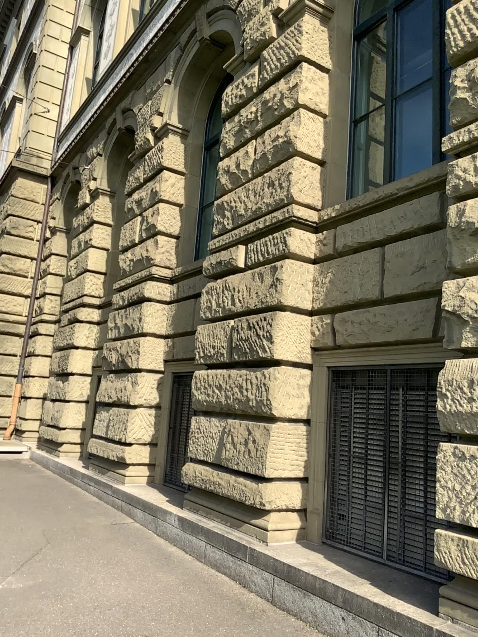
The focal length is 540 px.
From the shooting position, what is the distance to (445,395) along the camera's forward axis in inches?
127

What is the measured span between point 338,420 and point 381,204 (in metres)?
1.94

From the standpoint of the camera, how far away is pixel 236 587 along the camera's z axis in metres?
4.27

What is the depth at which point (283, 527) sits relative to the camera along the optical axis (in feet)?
15.0

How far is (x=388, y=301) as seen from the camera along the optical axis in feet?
14.1

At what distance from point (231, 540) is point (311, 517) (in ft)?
2.39

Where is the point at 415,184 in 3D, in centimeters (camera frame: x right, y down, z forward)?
(141, -101, 424)

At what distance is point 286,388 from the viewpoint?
476cm

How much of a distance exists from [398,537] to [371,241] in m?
2.38

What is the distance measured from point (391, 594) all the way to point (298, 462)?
4.61ft

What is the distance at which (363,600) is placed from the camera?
339 centimetres

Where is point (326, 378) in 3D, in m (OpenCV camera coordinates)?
(0.81, 0.61, 4.90)

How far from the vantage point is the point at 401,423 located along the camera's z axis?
427 cm

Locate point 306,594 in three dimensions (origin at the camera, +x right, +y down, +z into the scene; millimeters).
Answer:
(486, 2018, 3814)

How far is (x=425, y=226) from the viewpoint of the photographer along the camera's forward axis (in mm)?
4098

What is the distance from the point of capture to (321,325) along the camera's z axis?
193 inches
